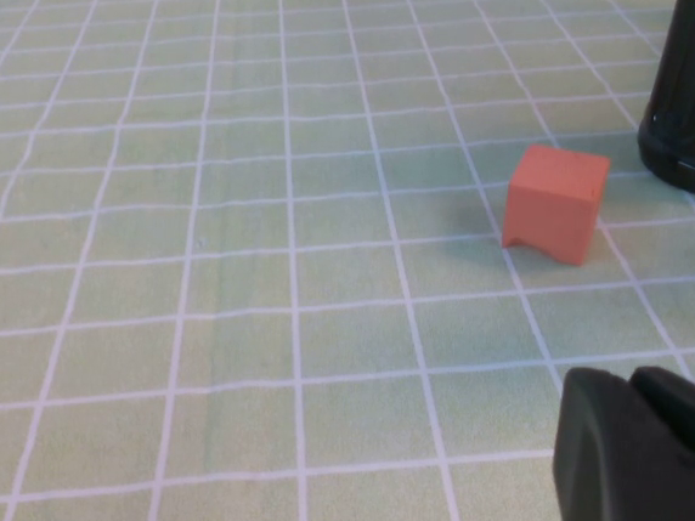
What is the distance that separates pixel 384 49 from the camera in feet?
1.611

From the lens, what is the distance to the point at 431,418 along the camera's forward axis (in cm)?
26.4

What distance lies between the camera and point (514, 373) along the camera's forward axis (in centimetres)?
27.8

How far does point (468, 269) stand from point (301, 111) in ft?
0.539

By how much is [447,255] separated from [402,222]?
1.23 inches

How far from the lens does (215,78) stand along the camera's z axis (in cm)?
46.8

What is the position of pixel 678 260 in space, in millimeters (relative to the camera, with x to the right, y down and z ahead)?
(143, 0, 322)

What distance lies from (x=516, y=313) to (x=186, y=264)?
147 mm

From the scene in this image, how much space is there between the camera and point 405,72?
0.465 m

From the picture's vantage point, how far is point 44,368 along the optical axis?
289mm

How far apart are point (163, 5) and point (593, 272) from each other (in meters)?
0.400

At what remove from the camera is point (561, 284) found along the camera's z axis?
0.314 m

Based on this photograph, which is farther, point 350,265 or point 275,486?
point 350,265

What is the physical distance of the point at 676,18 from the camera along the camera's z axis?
332mm

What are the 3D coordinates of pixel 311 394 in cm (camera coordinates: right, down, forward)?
(-1.3, 5.0, 27.4)

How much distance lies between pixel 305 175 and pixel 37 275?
0.139 meters

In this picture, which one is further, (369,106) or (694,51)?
(369,106)

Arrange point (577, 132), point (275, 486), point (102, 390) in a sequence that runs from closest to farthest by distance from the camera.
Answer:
point (275, 486)
point (102, 390)
point (577, 132)

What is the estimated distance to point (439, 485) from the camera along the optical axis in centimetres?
24.3

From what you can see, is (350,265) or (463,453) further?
(350,265)

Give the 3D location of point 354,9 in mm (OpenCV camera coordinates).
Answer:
(5, -185, 545)

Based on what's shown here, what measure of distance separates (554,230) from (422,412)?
10.4 cm

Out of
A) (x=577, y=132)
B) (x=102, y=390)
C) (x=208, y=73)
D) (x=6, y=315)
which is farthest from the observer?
(x=208, y=73)
